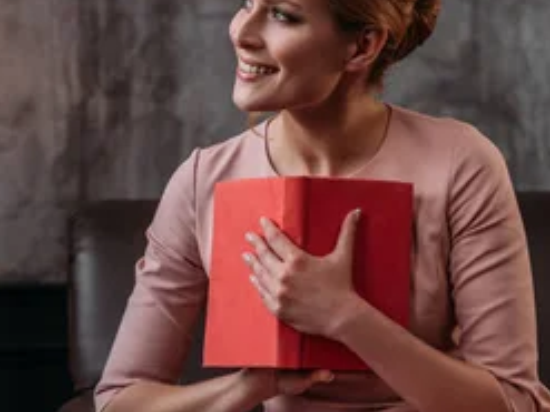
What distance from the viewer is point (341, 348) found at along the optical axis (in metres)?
1.86

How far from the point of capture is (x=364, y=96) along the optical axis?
82.3 inches

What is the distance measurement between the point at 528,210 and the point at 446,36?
51 cm

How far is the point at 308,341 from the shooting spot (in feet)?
6.06

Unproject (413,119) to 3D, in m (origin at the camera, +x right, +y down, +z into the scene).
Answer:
(0.18, -0.11, 2.11)

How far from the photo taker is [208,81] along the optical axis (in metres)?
3.13

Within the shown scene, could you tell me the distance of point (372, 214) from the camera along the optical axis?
1.87 metres

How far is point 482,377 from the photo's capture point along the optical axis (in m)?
1.92

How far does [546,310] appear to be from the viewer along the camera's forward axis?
2695 millimetres

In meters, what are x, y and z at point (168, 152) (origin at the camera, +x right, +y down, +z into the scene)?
(-0.20, -0.10, 3.14)

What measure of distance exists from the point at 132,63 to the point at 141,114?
10cm

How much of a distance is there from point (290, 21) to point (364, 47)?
10 cm

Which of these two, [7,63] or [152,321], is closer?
[152,321]

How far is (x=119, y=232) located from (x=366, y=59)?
869 mm

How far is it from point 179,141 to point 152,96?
0.32 feet

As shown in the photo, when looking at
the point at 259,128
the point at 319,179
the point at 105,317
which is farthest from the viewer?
the point at 105,317

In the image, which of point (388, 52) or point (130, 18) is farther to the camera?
point (130, 18)

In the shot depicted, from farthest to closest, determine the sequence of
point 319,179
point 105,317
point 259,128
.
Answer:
point 105,317 > point 259,128 > point 319,179

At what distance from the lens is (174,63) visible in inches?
123

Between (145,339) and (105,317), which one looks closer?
(145,339)

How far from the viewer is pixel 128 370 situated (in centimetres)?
210

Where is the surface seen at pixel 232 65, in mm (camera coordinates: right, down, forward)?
(-80, -266, 3127)

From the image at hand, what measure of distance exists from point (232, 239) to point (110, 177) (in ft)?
4.15
